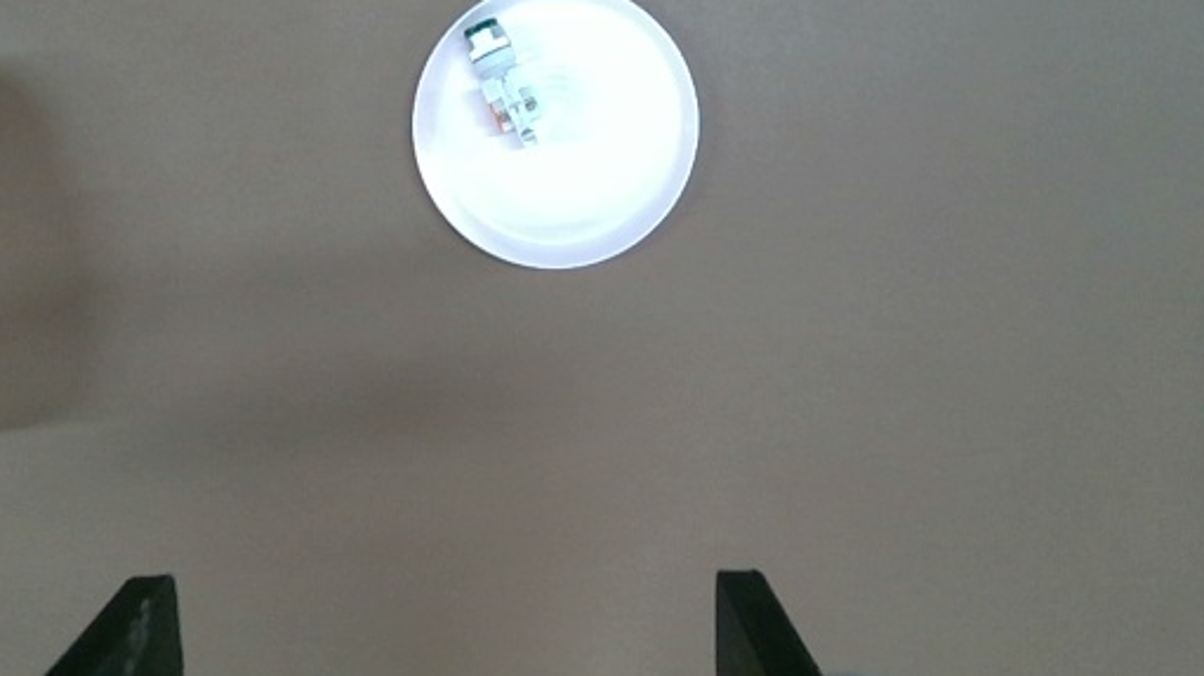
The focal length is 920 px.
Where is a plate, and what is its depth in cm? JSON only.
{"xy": [620, 161], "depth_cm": 60.5}
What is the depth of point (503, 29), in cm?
56.7
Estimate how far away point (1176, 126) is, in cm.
59.5
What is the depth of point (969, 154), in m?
0.601
